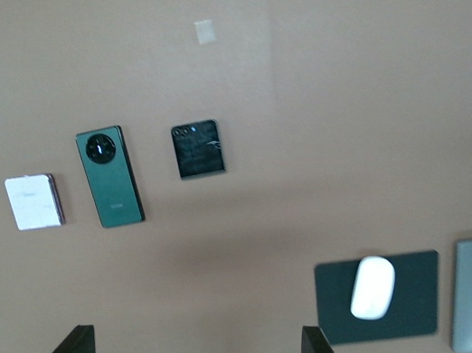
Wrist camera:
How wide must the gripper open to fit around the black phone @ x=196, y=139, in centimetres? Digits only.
7.2

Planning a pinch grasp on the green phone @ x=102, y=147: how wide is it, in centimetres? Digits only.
7.2

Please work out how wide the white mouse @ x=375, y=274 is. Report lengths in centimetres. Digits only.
6.2

